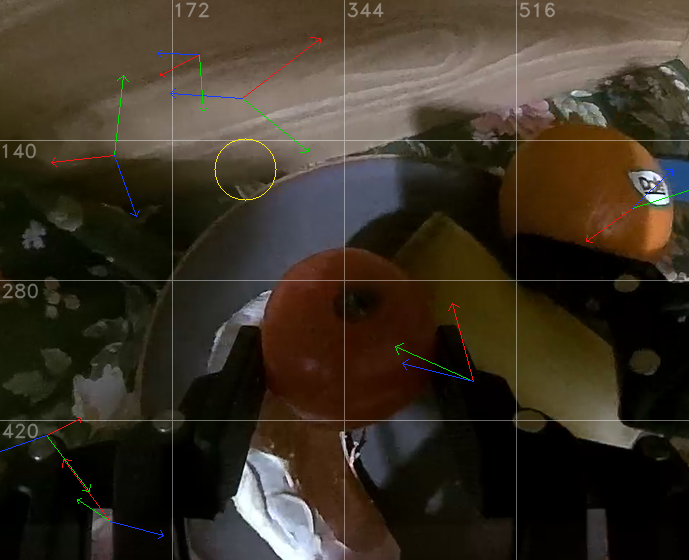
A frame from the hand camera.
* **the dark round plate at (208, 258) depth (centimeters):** 16.0
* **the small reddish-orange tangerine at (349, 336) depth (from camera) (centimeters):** 9.7
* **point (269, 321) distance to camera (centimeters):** 10.3
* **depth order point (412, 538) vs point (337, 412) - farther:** point (412, 538)
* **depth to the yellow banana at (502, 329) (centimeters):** 13.2
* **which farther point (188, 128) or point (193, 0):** point (188, 128)
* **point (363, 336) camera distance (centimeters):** 9.8
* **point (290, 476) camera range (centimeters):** 11.5
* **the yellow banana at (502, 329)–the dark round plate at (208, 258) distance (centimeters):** 10.7
